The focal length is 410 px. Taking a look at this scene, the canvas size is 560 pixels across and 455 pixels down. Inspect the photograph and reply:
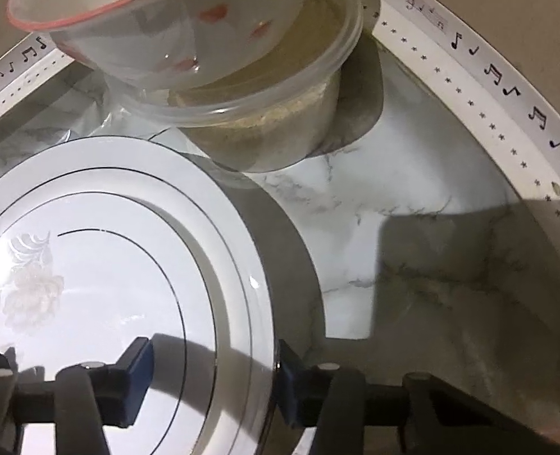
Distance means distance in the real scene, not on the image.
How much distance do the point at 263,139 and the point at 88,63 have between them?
3.24 inches

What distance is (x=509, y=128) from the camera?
0.421 feet

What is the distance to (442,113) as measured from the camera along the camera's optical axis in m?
0.15

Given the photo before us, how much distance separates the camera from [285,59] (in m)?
0.14

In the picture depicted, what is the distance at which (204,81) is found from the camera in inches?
5.19

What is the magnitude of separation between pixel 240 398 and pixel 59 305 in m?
0.10

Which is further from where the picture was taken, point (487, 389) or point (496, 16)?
point (487, 389)

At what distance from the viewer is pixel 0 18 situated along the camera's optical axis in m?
0.17

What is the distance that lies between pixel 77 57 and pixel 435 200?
0.16 m

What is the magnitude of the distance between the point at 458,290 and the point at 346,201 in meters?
0.06

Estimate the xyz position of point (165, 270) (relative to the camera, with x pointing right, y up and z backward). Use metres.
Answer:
(-0.043, -0.016, -0.155)

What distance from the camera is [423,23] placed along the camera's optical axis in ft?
0.48

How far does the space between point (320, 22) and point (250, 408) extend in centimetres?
13.5

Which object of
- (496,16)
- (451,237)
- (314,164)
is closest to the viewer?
(496,16)

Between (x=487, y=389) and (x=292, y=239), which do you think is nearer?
(x=487, y=389)

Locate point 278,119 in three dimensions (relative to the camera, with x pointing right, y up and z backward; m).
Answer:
(0.000, 0.044, -0.167)

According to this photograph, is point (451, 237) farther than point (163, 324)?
Yes

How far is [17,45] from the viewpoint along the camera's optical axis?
185 mm

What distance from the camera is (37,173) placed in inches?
7.09

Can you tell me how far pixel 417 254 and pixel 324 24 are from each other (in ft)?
0.33

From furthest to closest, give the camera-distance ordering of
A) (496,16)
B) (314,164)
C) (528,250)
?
(314,164), (528,250), (496,16)

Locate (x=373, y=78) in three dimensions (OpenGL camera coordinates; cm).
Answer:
(4.6, 7.0, -18.7)

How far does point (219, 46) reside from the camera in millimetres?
116
